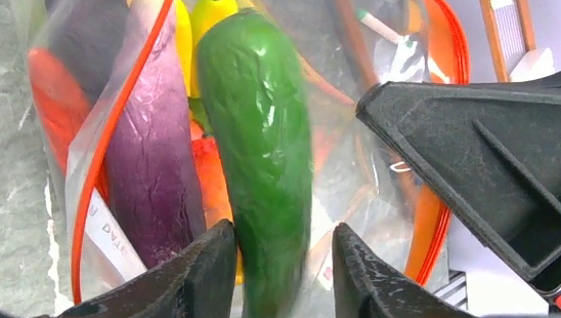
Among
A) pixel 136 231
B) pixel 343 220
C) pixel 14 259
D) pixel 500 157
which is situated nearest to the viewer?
pixel 500 157

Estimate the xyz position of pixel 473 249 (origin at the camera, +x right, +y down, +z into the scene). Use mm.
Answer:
(335, 157, 742)

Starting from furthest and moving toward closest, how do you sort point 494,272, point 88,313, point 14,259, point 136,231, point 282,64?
point 494,272
point 14,259
point 136,231
point 282,64
point 88,313

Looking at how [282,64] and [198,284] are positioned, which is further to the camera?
[282,64]

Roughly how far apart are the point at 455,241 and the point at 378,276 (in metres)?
0.73

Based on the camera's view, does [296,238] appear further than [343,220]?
No

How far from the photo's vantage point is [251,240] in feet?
0.42

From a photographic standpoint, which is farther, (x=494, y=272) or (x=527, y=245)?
(x=494, y=272)

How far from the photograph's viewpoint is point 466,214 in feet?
0.47

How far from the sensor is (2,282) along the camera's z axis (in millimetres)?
266

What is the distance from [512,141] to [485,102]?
1.7 cm

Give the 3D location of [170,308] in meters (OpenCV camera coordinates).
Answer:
(-0.019, 0.026, 0.078)

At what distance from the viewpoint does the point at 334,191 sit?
50.0 cm

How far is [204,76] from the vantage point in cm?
11.9

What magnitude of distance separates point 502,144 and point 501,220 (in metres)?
0.03

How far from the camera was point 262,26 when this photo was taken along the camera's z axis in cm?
11.5

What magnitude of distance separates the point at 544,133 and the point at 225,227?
10.8cm

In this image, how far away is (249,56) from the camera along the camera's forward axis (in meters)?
0.11

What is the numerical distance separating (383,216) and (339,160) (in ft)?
0.39

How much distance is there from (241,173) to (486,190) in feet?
0.28

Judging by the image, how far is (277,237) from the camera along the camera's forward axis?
4.92 inches

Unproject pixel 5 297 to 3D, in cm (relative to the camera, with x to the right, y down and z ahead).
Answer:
(-16.4, 8.3, 26.7)

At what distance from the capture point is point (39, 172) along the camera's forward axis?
0.28 metres
